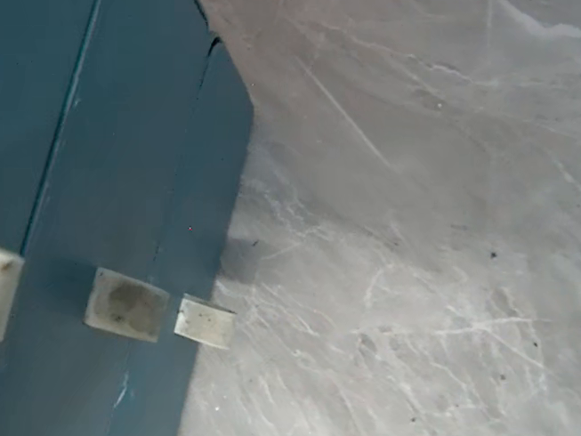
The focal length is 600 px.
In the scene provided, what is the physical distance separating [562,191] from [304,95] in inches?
4.13

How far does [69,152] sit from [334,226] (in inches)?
6.05

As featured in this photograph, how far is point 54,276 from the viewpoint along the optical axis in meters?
0.139

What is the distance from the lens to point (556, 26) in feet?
0.907

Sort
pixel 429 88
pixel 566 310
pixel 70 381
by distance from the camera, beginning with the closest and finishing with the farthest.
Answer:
pixel 70 381 → pixel 566 310 → pixel 429 88

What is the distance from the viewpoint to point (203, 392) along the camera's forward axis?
0.874 ft

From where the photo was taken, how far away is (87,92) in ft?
0.457

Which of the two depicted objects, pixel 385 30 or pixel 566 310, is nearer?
pixel 566 310

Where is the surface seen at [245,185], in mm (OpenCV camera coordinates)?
(-23, -15, 281)

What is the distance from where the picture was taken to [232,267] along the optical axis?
0.900 feet

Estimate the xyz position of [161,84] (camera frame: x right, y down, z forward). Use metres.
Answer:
(-0.040, -0.038, 0.179)

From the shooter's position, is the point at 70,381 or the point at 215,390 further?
the point at 215,390

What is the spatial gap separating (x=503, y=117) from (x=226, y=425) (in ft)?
0.539

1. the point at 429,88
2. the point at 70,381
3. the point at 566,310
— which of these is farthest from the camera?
the point at 429,88

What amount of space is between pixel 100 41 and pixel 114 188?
39 mm

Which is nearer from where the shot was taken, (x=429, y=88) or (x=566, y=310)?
(x=566, y=310)

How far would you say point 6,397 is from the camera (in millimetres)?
128

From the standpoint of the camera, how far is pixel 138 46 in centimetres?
16.0

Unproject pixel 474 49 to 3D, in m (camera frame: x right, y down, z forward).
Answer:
(0.072, -0.067, 0.279)

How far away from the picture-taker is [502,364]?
25.6 cm

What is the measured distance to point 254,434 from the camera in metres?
0.261

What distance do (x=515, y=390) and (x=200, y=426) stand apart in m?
0.121

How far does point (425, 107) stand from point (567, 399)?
0.113 m
